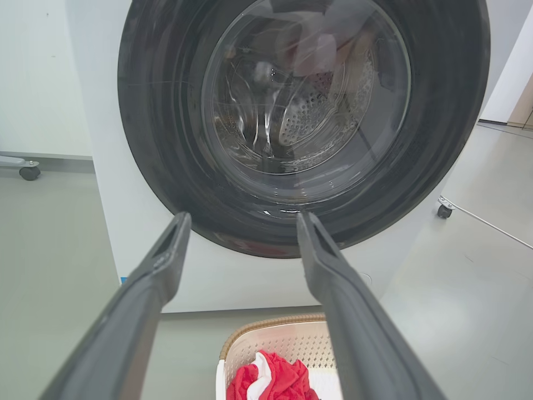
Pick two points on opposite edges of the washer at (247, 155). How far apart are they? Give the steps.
Physical size ~ 55.2 cm
Opposite edges: (94, 155), (457, 155)
Apparent size = 457 - 94 = 363 px
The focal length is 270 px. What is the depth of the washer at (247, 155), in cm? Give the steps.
Distance from the camera = focal length * physical size / apparent size = 270 * 55.2 / 363 = 41.1 cm
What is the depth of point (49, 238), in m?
0.784
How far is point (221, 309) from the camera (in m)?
0.616
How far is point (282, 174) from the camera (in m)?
0.477
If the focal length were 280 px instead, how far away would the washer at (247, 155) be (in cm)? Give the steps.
Distance from the camera = focal length * physical size / apparent size = 280 * 55.2 / 363 = 42.6 cm
